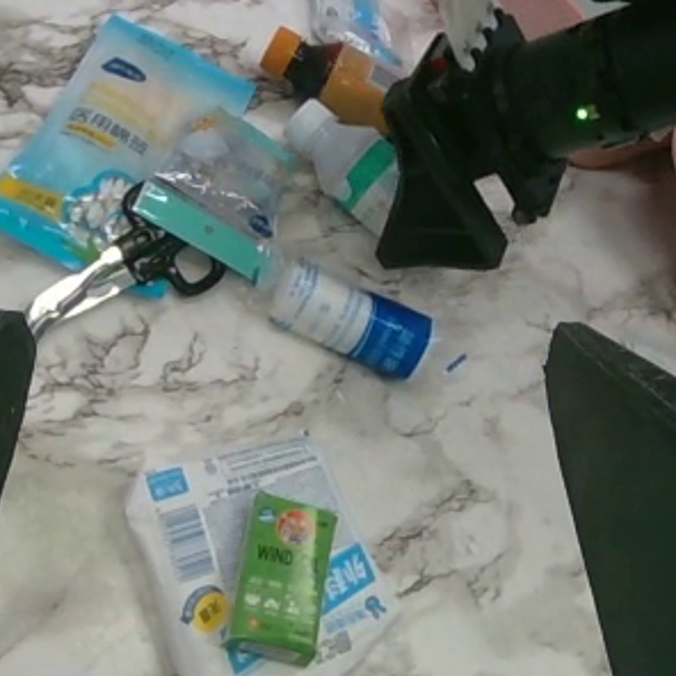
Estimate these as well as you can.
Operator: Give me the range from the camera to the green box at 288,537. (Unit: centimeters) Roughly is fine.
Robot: Its depth is about 35 centimeters.
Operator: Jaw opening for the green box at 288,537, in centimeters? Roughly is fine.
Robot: My estimate is 3 centimeters.
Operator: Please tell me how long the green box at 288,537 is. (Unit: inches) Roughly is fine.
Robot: 2 inches, roughly.
